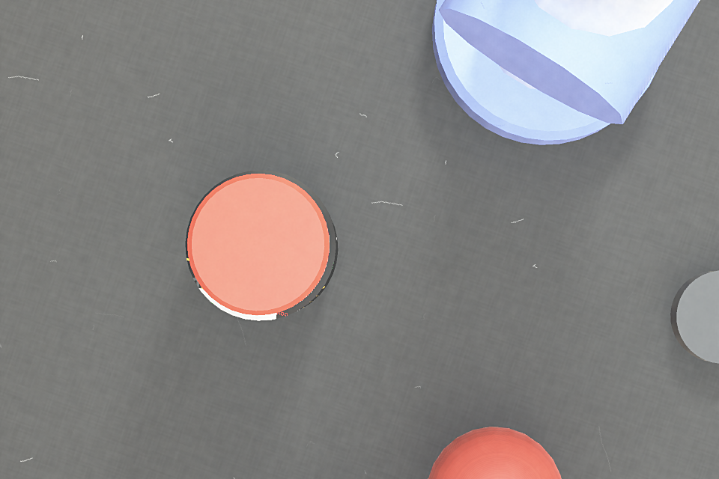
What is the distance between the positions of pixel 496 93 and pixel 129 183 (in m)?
0.184

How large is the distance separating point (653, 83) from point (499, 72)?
85 millimetres

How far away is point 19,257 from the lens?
861mm

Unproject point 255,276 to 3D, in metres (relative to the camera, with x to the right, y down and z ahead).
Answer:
(-0.045, 0.016, 0.761)

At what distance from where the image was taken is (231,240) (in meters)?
0.762

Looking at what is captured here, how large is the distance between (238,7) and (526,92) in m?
0.149

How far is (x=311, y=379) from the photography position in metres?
0.860

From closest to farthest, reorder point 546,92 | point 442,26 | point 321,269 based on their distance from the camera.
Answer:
point 546,92 → point 321,269 → point 442,26

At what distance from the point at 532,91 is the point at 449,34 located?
48 millimetres

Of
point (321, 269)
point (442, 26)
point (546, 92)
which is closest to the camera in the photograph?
point (546, 92)

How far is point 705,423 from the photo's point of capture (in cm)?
85.9

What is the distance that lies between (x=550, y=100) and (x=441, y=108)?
6.0cm

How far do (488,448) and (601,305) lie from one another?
10.1 cm

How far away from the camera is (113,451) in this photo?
33.81 inches

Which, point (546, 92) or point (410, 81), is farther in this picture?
point (410, 81)

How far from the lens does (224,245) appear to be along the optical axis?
0.761 m

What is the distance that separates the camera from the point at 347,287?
2.824 feet

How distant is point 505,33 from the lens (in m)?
0.645

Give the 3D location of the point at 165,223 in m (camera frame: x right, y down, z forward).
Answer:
(-0.094, -0.008, 0.861)

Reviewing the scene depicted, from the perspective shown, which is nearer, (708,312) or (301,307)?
(301,307)

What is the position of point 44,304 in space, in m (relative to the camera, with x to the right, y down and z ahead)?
(-0.154, 0.032, 0.861)

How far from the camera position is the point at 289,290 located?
0.761 meters
